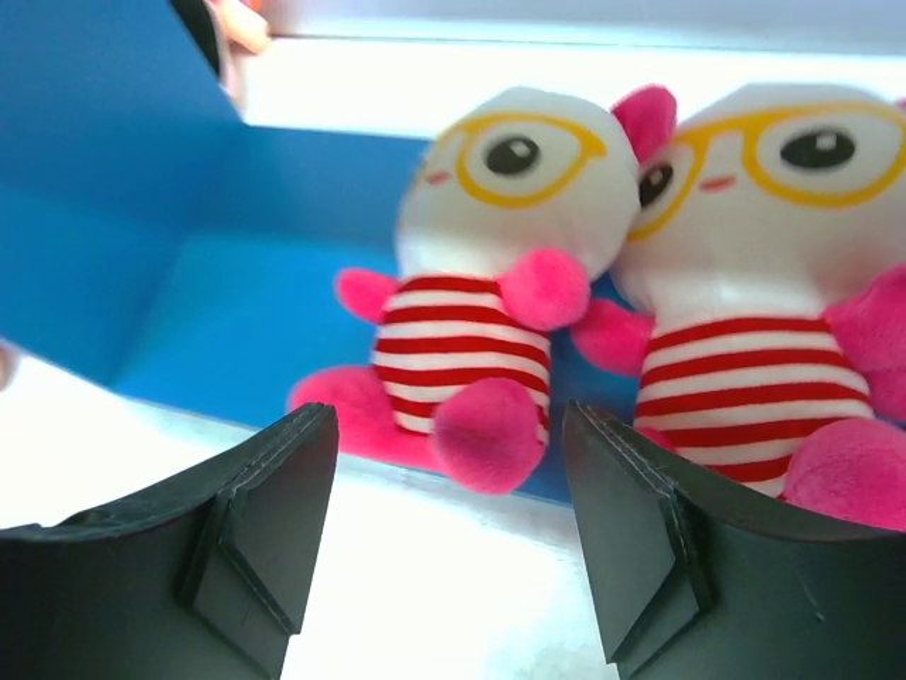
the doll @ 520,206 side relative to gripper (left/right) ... Right
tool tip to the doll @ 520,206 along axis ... 9cm
